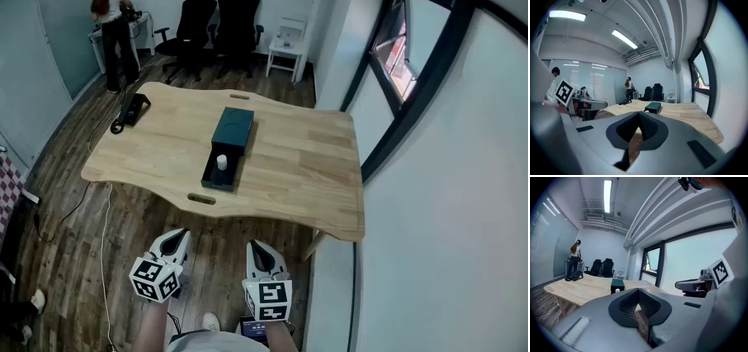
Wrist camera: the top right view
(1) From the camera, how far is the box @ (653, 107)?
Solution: around 0.601 meters
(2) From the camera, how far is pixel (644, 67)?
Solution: around 3.188 meters
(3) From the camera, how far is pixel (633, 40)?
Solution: around 1.902 meters
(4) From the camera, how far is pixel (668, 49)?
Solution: around 1.104 meters
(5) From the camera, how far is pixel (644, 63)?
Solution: around 3.187 meters
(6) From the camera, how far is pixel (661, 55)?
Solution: around 2.593 meters
